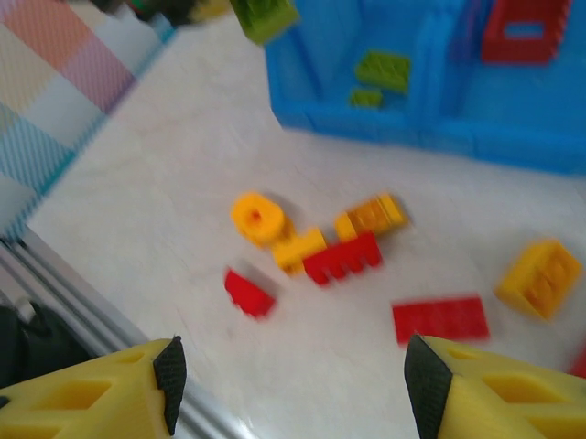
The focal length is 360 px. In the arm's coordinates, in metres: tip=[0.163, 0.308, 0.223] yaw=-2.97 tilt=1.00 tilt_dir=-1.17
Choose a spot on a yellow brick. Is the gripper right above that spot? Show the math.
Yellow brick: pixel (289, 253)
Spot straight below the gripper: (389, 394)
Error right in the image ~ -0.068 m
Error up in the image ~ 0.113 m
Image right, in the arm's axes = (cos(yaw), sin(yaw)) = (cos(-2.97), sin(-2.97)) = (-0.985, -0.171)
Image up, in the arm's axes = (-sin(yaw), cos(yaw)) = (0.171, -0.985)
Move = error right * image right + error up * image up = -0.068 * (-0.985, -0.171) + 0.113 * (0.171, -0.985) = (0.086, -0.100) m
New position = tip + move = (0.163, 0.308) + (0.086, -0.100) = (0.249, 0.208) m
Distance to move = sqrt(0.086**2 + (-0.100)**2) = 0.132 m
Lined up (within 0.02 m)? 0.132 >= 0.02, so no
